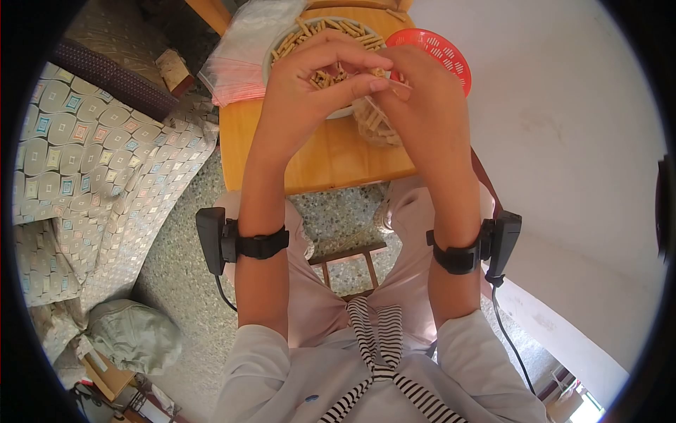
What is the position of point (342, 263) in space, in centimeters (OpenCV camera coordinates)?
(-0.2, 20.8, 83.1)

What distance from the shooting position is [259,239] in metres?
0.204

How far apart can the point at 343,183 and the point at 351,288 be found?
2.026ft

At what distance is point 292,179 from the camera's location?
35.2 centimetres

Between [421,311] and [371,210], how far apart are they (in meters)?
0.506

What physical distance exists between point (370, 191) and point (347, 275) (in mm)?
344

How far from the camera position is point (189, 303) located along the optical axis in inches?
34.28

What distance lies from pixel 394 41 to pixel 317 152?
243 mm

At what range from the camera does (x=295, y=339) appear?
0.333 meters

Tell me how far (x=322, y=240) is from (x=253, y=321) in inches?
23.25

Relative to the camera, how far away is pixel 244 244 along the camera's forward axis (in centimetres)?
20.1

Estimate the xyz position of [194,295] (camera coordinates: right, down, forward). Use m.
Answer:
(-0.766, 0.439, 0.859)

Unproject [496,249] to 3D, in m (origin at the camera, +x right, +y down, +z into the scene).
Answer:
(0.160, 0.041, 0.182)

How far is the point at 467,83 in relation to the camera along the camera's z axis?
0.290 metres

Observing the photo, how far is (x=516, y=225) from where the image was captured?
16.7cm

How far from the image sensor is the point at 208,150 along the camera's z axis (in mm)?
651

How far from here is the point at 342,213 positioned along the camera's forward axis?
0.806m
